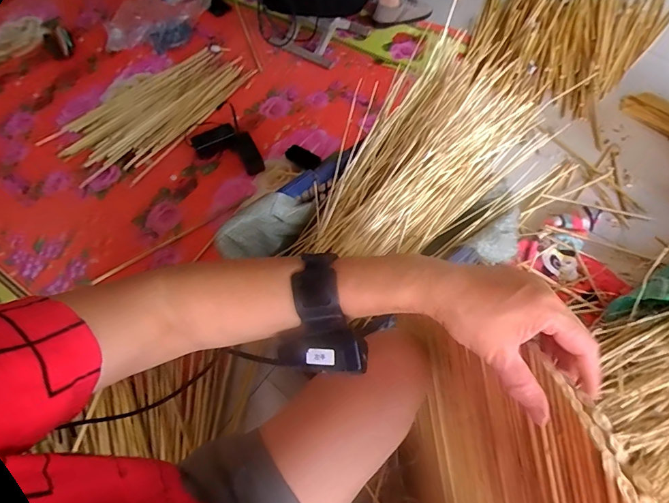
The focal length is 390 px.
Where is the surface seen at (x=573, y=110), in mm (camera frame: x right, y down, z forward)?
(750, -442, 1227)

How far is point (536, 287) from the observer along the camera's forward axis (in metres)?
0.279

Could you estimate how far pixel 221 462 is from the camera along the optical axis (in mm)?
472

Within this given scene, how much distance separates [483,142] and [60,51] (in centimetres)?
152.1

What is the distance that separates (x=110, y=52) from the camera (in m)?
1.327

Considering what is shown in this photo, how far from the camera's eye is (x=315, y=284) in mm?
305

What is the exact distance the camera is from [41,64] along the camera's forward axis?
49.85 inches

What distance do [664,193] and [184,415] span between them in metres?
1.353

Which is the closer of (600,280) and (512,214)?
(512,214)

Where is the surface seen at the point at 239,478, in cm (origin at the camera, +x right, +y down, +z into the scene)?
(-10.8, 25.7, 43.8)

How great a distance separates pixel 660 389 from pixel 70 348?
36.08 inches

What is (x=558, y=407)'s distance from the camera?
0.278 m

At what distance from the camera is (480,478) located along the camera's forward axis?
431 millimetres

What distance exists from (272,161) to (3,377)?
1018 mm

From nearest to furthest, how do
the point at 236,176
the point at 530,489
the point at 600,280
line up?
the point at 530,489, the point at 600,280, the point at 236,176

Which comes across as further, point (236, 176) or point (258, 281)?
point (236, 176)

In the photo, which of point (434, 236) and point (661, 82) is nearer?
point (434, 236)

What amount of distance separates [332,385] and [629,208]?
1.053 meters

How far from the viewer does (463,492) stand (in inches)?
19.06

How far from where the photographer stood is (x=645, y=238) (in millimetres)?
1015

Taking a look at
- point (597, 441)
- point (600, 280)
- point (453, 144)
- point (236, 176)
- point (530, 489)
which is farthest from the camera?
point (236, 176)

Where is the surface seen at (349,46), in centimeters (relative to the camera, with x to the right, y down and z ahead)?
(5.4, -75.7, 143.5)

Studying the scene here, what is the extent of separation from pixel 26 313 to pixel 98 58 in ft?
4.784
